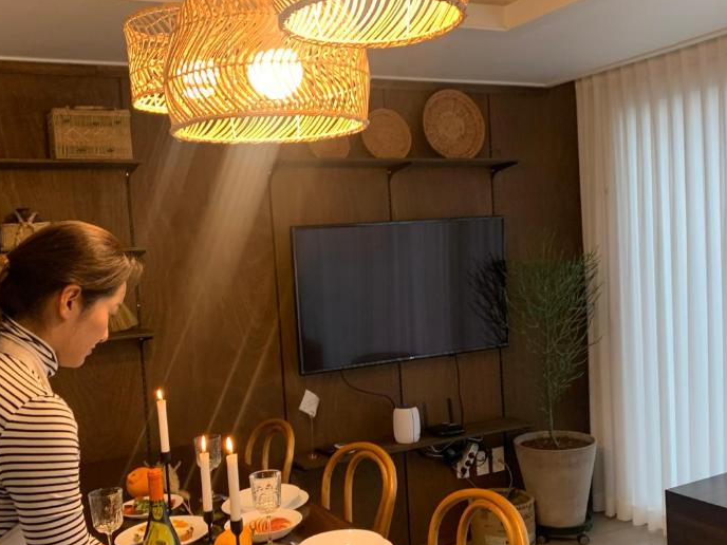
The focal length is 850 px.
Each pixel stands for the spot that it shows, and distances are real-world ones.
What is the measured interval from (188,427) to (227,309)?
57cm

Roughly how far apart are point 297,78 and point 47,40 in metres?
1.81

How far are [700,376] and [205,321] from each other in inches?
94.4

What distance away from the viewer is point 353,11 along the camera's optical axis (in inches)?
62.1

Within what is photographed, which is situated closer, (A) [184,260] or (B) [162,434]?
(B) [162,434]

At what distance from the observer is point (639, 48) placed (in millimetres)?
4060

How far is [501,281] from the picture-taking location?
454 centimetres

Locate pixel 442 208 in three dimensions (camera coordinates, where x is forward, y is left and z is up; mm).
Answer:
(4489, -414, 333)

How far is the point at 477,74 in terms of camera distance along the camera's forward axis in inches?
173

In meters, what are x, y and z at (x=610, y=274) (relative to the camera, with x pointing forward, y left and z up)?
(4.62, -1.34, -0.01)

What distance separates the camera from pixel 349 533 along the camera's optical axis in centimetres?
221

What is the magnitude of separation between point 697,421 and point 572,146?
5.53 feet

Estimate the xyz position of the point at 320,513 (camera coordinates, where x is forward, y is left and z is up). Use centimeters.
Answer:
(249, 13, -72)

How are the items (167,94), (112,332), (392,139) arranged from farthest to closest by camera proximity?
(392,139), (112,332), (167,94)

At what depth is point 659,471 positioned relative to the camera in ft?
14.5

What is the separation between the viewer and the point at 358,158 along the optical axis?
408 cm

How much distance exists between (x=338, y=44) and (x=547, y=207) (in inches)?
132

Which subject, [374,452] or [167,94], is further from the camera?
[374,452]

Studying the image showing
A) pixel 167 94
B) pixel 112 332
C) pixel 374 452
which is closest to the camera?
pixel 167 94

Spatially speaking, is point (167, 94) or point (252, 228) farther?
point (252, 228)

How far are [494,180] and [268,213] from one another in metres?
1.33

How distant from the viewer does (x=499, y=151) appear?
470 centimetres

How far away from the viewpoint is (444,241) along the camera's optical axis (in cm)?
436
